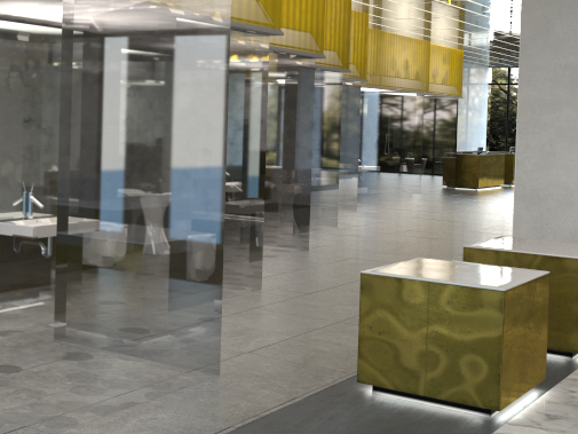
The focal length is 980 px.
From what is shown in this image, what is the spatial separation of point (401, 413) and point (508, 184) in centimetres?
4121

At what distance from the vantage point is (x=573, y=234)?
48.6ft

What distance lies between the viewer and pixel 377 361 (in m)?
9.64

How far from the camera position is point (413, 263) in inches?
409

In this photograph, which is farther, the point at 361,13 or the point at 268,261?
the point at 361,13

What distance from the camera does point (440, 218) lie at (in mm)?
29514

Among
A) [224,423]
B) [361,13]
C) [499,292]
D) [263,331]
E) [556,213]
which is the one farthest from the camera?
[361,13]

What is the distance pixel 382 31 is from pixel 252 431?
2825 cm

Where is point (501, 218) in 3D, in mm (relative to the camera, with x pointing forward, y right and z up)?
(30554, 5934, 35)

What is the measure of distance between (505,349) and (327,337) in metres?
3.28

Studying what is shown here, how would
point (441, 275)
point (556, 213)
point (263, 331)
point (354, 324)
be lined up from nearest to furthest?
point (441, 275), point (263, 331), point (354, 324), point (556, 213)

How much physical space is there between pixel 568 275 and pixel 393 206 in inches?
832

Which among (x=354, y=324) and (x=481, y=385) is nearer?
(x=481, y=385)

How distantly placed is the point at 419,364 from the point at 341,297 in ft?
18.4

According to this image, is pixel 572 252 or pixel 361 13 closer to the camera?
pixel 572 252

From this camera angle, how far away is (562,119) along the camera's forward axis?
14771 millimetres

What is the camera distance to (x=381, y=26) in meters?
34.0

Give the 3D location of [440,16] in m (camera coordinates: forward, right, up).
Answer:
(30.71, 4.40, 6.04)

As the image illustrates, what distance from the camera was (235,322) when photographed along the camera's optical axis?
12.6 m

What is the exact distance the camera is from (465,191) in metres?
42.8

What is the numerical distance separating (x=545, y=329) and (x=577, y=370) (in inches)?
51.3

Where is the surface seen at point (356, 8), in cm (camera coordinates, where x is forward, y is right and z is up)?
(2873, 187, 597)

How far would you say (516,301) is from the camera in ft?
31.0
